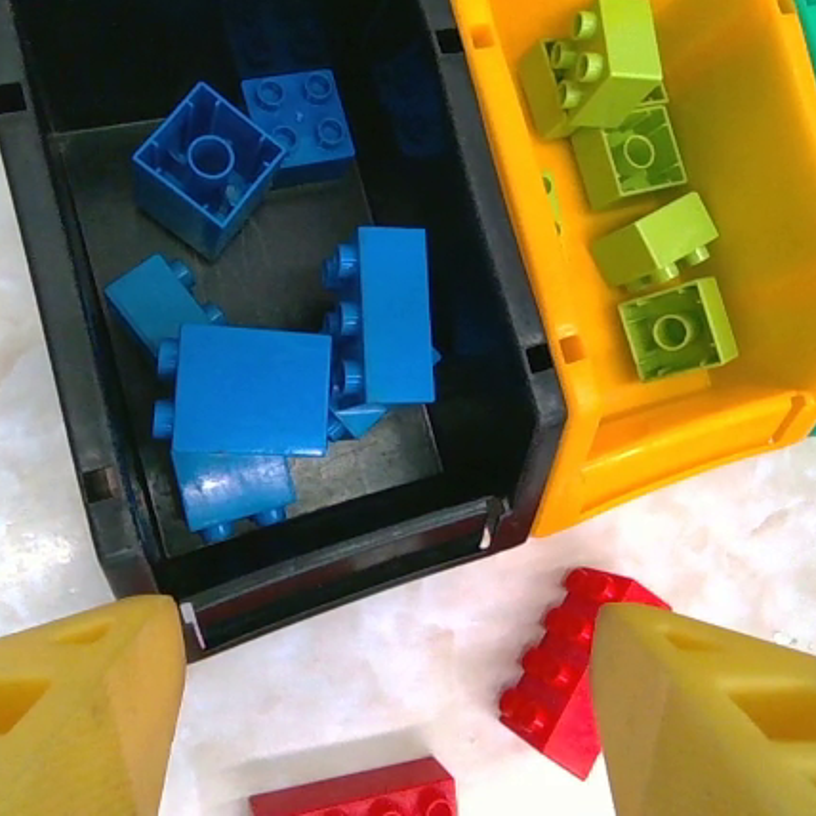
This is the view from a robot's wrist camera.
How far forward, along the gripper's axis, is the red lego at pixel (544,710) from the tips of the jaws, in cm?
10.1 cm
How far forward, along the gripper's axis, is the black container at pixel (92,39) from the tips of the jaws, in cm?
14.5 cm
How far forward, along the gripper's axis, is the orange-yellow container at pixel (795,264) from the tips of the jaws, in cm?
17.4 cm
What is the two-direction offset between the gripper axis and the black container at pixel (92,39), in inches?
3.1 in left, 2.5 in up
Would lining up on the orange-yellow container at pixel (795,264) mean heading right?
yes
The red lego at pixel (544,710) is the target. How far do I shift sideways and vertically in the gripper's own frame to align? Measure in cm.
5.2 cm right, 13.7 cm down
